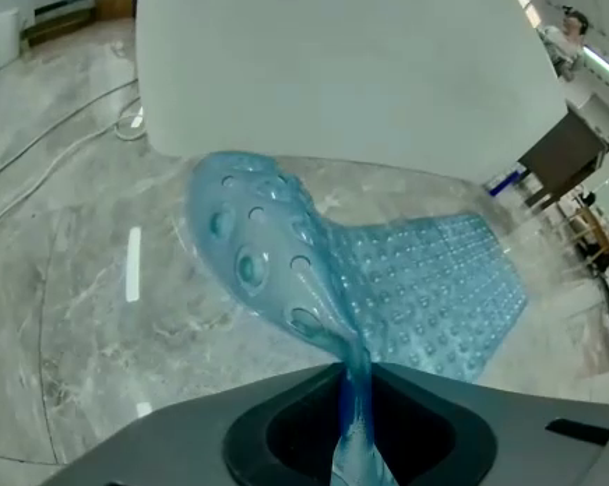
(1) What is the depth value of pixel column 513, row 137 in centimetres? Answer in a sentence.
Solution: The range from the camera to pixel column 513, row 137 is 54.8 centimeters.
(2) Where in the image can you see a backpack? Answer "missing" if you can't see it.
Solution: missing
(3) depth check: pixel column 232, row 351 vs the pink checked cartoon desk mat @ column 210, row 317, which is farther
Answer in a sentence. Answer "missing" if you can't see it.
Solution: missing
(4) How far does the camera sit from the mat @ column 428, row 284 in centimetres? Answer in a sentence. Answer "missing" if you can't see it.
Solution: The range from the camera to the mat @ column 428, row 284 is 40.1 centimeters.
